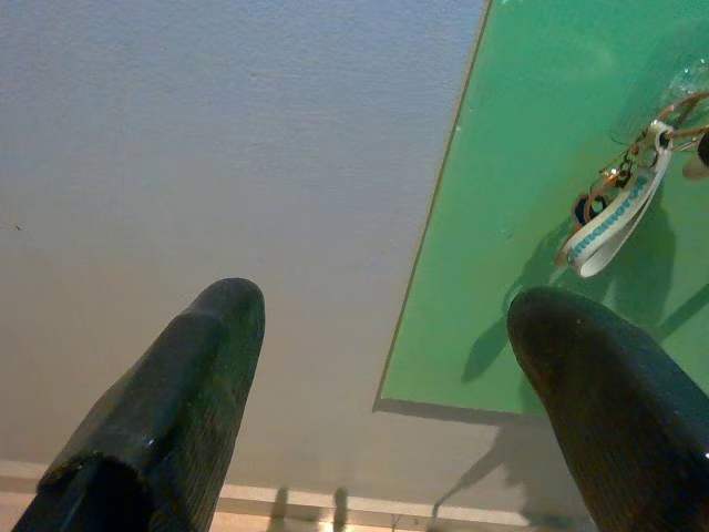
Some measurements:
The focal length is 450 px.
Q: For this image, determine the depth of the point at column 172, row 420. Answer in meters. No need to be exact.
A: approximately 0.06 m
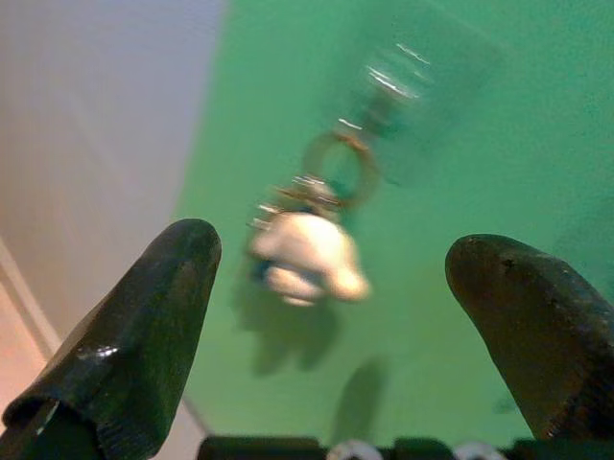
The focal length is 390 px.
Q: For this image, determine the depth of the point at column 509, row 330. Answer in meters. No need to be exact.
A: approximately 0.08 m
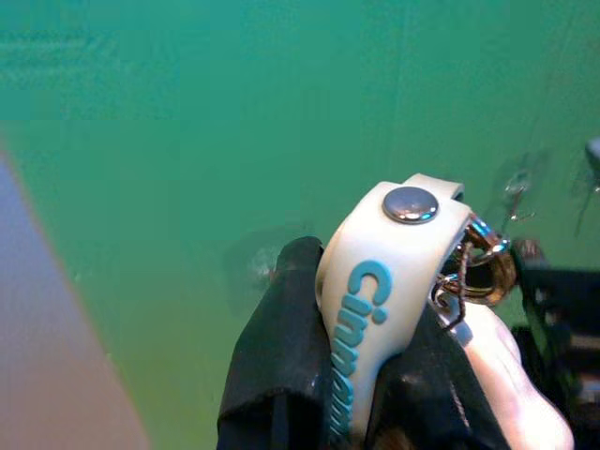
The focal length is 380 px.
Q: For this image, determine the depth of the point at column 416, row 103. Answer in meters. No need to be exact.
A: approximately 0.21 m
